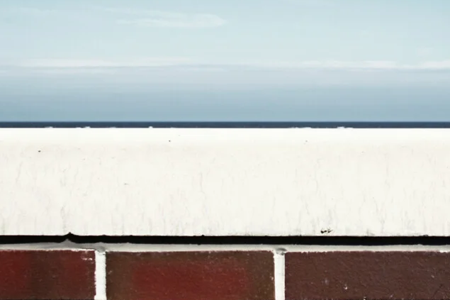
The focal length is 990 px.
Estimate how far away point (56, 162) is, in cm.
143.5
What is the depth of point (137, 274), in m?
1.436
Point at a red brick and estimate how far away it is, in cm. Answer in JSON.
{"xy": [369, 276], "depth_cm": 143.5}
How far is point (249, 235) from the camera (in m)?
1.429
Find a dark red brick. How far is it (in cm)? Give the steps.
Pixel: (190, 276)
Edge pixels: (106, 278), (272, 276)
Span in pixels = sqrt((272 - 106)**2 + (278 - 276)**2) = 166 px
Physical span ~ 24.0 cm
Distance = focal length * physical span / span in pixels = 990 * 24.0 / 166 = 143.1 cm
